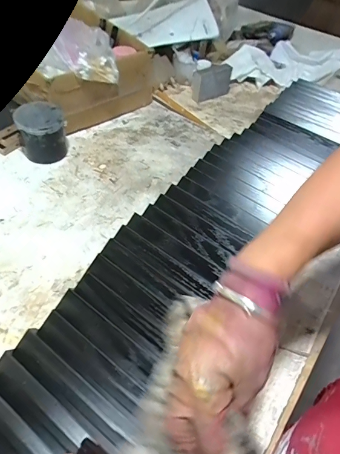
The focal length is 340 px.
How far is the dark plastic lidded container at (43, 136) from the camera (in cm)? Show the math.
Opposite edges: (39, 101), (39, 163)
True size ≈ 11.3 cm
Size in pixels = 163 - 101 = 62 px
Depth = focal length · true size / size in pixels = 340 · 11.3 / 62 = 62.0 cm
